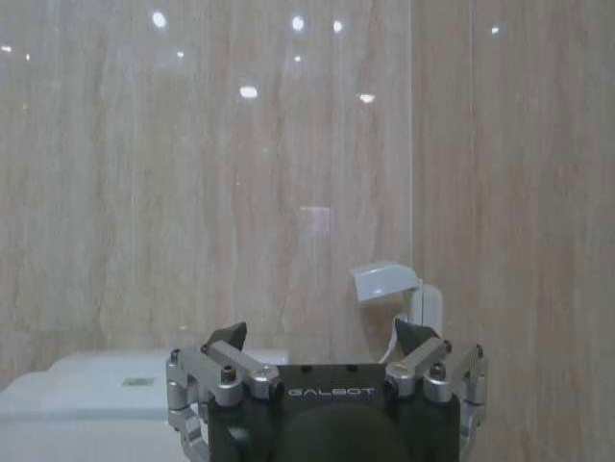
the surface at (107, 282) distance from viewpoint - 67.6cm
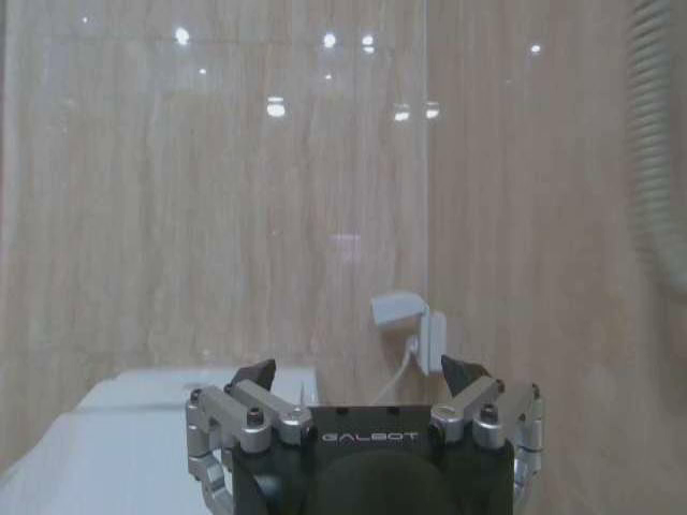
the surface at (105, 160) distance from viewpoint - 83.5cm
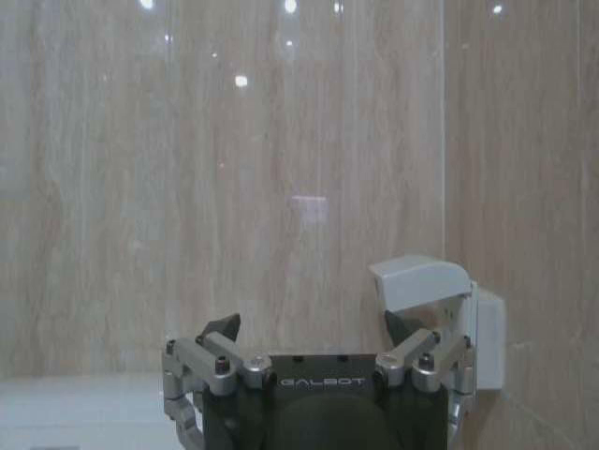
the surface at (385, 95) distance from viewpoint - 55.7cm
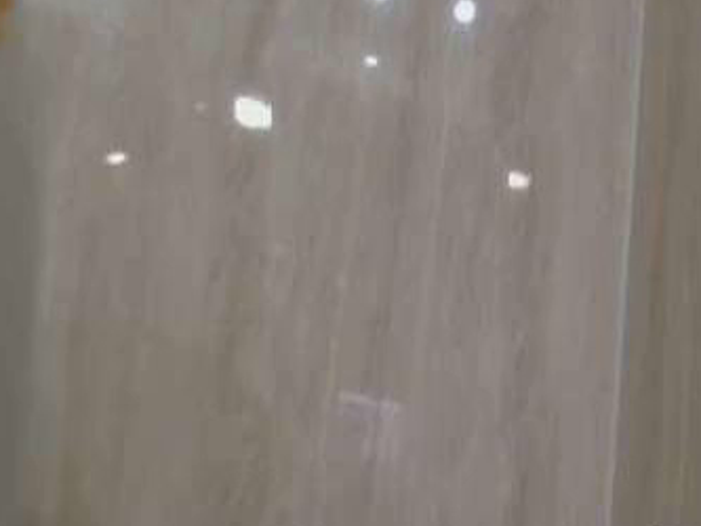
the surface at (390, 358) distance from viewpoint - 61.7cm
